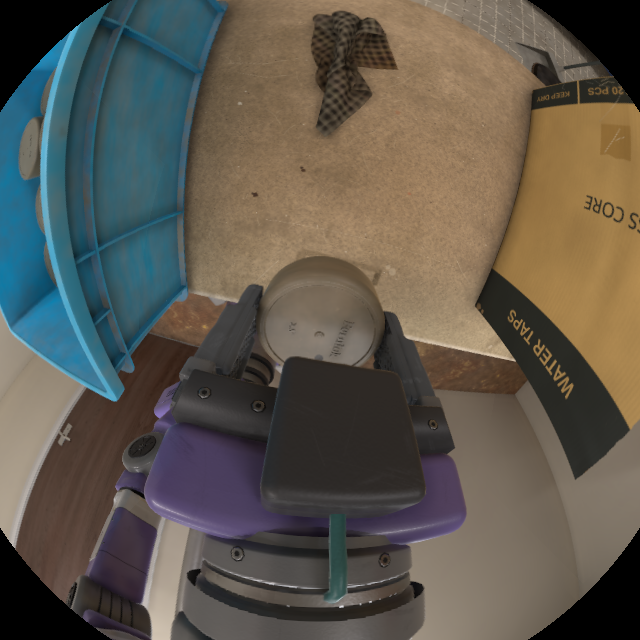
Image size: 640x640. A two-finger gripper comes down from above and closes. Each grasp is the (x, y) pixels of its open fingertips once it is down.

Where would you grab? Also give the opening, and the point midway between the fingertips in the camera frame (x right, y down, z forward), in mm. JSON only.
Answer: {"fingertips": [[306, 82], [367, 65]], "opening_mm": 87, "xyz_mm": [23, -320, 173]}

